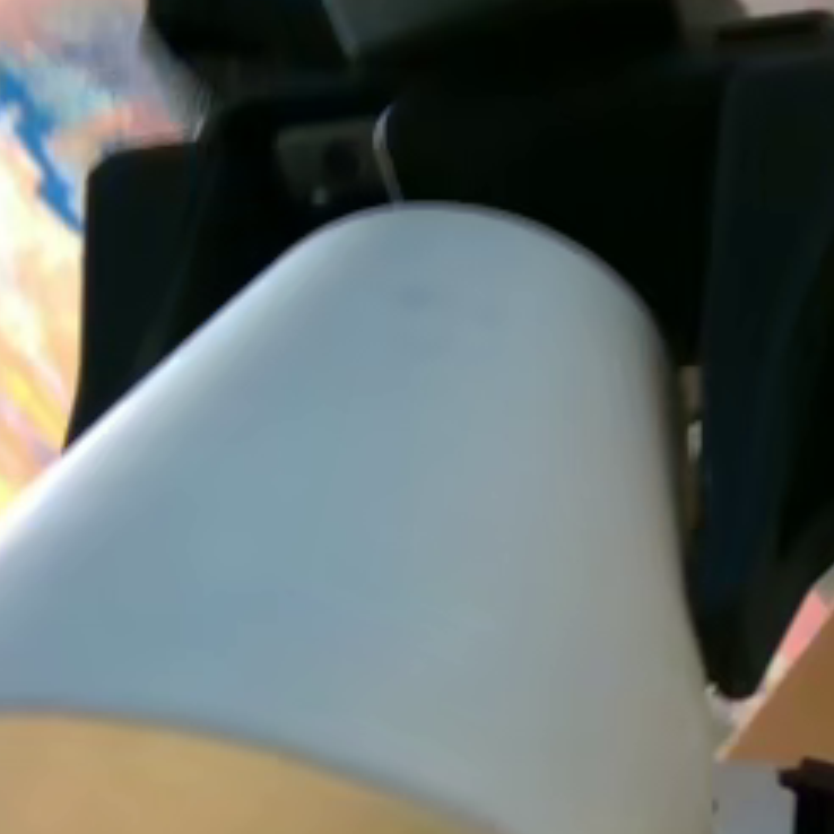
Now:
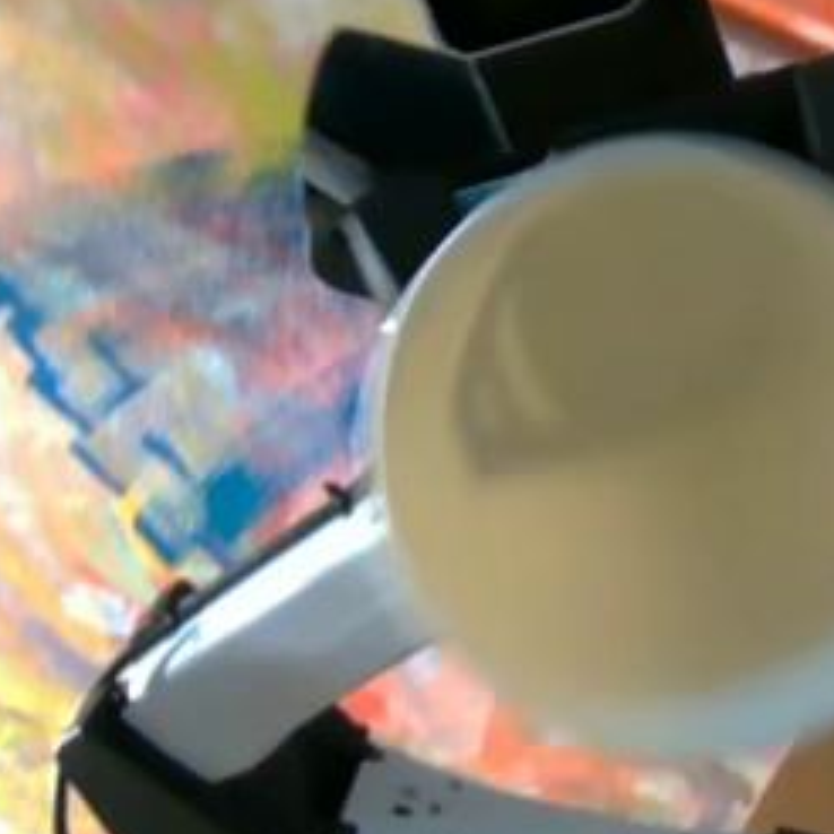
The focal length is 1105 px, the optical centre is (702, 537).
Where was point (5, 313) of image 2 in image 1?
[12, 113]
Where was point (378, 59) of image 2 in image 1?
out of view
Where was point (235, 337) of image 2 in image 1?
hidden
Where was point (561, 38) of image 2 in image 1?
moved
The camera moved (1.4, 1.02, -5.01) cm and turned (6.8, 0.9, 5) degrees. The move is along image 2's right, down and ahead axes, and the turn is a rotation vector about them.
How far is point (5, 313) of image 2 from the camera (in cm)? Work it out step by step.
Match in image 1: (12, 113)
Lens distortion: too large to triangulate
Depth by eye: about 96.4 cm
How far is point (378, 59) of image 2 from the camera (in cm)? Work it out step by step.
Match in image 1: out of view, so can't triangulate
Depth by eye: about 28.8 cm
